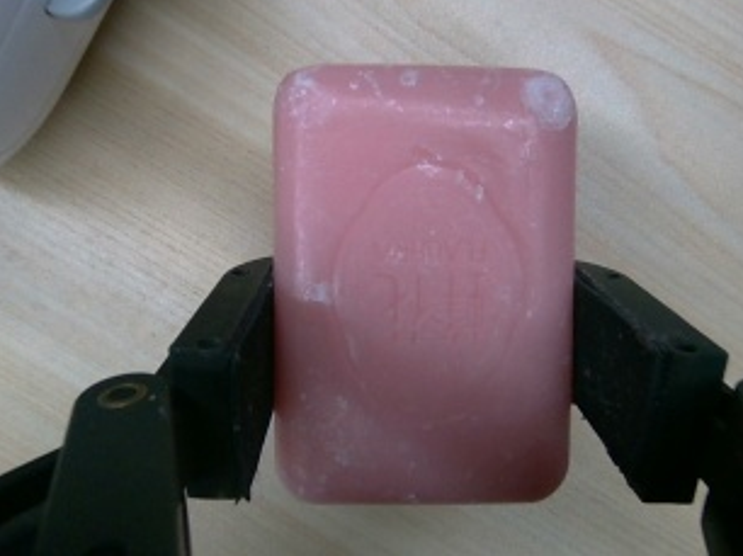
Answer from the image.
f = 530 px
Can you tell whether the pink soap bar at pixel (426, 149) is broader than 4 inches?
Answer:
no
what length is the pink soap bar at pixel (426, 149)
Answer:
roughly 2.7 inches
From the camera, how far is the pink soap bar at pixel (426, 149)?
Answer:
roughly 3.2 inches
